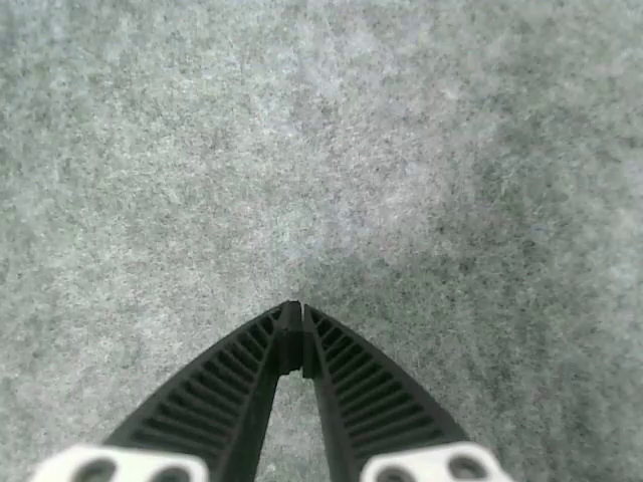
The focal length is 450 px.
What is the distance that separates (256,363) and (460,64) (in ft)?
0.346

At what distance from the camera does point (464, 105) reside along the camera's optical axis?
0.137 m

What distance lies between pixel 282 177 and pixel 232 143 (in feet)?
0.063

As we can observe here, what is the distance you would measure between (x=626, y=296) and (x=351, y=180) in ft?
0.279

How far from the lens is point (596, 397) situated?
12.6 cm

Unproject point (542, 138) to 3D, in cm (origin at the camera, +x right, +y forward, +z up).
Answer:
(6.2, 13.5, 3.1)

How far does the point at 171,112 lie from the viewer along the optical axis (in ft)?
0.471

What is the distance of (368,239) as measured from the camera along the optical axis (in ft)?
0.443

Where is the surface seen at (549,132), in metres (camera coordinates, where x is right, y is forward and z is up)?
(0.064, 0.135, 0.032)

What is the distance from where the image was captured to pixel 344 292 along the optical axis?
0.134 metres

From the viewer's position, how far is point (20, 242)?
0.466 feet

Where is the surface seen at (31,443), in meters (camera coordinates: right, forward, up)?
(-0.090, 0.135, -0.060)

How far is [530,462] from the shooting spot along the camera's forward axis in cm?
12.5

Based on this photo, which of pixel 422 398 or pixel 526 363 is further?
pixel 526 363

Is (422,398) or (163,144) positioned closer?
(422,398)

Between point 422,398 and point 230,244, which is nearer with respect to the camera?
point 422,398

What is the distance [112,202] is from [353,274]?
0.078 m

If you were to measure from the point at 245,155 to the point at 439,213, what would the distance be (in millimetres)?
62

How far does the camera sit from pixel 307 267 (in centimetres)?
13.5

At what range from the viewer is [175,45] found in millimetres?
146
